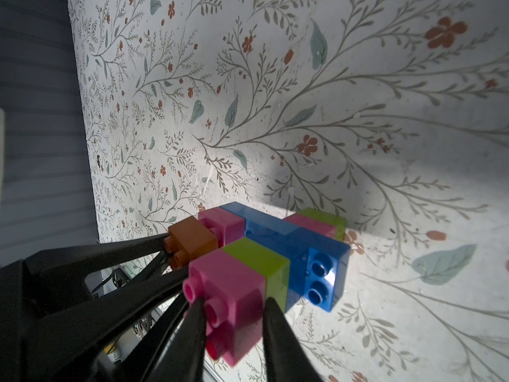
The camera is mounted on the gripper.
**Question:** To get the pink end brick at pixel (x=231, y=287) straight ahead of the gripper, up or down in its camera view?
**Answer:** Up in the wrist-cam view.

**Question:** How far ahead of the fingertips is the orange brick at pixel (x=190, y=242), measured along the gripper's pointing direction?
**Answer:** 1.6 inches in the pointing direction.

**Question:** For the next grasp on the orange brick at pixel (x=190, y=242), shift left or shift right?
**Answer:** From what I can see, left.

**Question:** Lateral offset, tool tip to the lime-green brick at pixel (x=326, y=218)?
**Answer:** Probably 2.6 inches right.

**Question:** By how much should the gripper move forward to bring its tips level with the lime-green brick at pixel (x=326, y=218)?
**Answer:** Still 2.8 inches.

